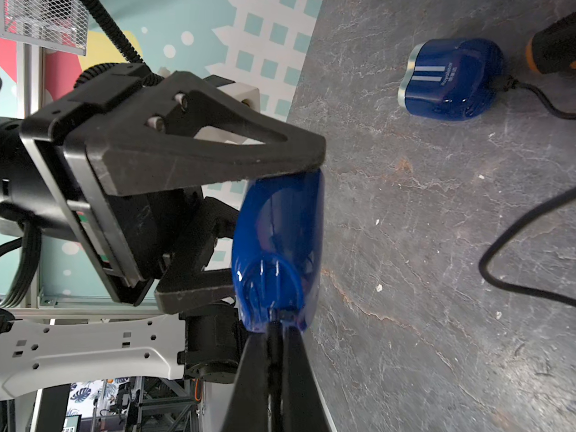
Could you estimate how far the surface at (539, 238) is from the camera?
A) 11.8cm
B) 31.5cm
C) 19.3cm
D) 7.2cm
C
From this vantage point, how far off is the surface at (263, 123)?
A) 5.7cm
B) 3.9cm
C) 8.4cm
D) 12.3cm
D
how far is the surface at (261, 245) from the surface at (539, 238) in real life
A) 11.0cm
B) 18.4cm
B
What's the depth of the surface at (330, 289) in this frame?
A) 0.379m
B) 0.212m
A
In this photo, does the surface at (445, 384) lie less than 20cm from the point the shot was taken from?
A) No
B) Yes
A
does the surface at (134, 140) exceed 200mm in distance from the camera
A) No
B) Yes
A
